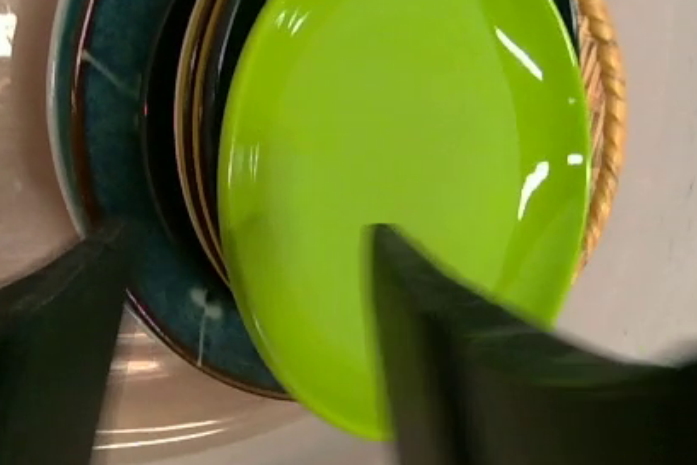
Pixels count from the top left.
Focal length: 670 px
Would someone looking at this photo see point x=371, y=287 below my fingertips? yes
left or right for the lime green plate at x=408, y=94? right
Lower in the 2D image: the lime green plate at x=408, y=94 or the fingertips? the fingertips
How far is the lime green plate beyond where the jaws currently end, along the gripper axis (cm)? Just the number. 6.2
